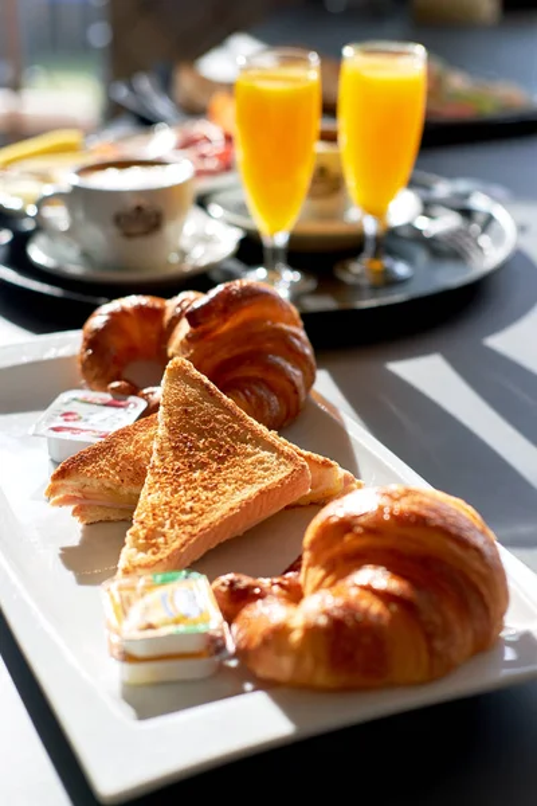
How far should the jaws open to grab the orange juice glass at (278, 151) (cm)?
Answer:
Best guess: 4.9 cm.
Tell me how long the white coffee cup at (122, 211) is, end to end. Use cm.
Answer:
Around 9.9 cm long.
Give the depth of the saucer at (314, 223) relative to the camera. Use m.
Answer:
Estimated at 1.156 m.
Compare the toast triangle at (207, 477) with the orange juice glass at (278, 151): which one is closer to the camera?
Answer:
It's the toast triangle.
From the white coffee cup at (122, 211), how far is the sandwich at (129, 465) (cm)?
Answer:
It's about 31.9 cm.
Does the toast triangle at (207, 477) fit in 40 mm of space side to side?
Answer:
no
